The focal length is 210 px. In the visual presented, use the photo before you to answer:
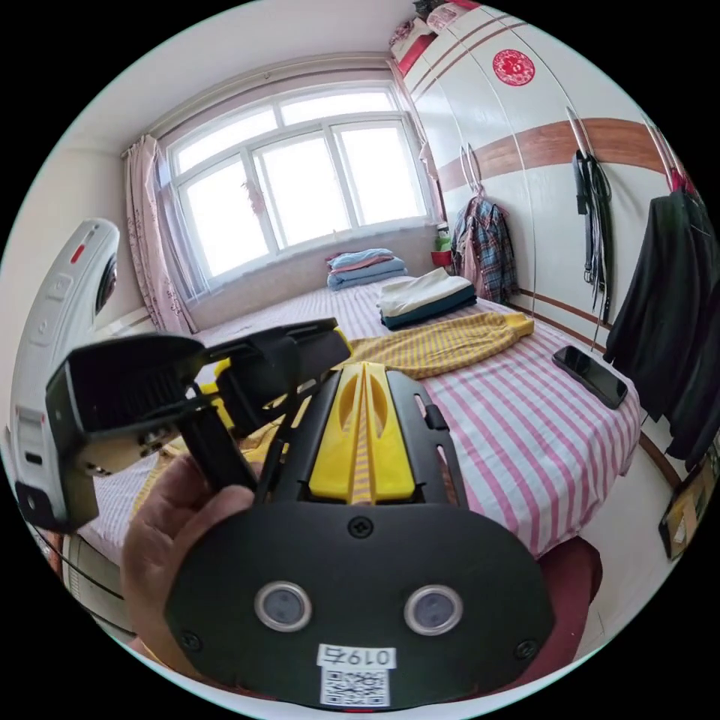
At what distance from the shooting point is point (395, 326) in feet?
2.905

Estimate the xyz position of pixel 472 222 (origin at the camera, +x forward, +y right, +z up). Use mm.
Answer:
(1370, 910, 1205)

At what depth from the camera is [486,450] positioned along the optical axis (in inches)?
12.88

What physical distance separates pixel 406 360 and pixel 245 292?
7.790 ft

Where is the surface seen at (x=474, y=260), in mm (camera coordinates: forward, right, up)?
(1492, 928, 891)

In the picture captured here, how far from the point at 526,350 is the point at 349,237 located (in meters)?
2.367

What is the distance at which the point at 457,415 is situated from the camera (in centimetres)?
41.9

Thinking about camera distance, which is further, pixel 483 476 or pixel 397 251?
pixel 397 251

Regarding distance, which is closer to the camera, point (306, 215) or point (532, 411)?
point (532, 411)

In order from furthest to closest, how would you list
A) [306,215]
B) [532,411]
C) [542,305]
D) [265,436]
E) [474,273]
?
[306,215] > [474,273] > [542,305] > [265,436] > [532,411]

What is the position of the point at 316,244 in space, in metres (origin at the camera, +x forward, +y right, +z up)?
(2.264, -0.588, 1.489)

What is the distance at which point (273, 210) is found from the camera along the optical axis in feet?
6.949

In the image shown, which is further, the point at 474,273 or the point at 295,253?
the point at 295,253

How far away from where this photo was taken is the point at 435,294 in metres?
0.841

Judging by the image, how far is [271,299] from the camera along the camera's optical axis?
7.630ft

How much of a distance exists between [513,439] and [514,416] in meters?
0.060

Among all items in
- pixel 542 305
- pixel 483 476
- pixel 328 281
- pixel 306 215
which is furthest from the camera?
pixel 306 215

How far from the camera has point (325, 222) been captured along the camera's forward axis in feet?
7.683

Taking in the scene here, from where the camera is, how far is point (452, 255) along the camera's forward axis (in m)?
1.837

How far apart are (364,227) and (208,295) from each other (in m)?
2.161

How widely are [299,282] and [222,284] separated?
97.2cm

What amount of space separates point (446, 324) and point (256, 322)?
163.1 centimetres

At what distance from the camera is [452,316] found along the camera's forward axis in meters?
0.836
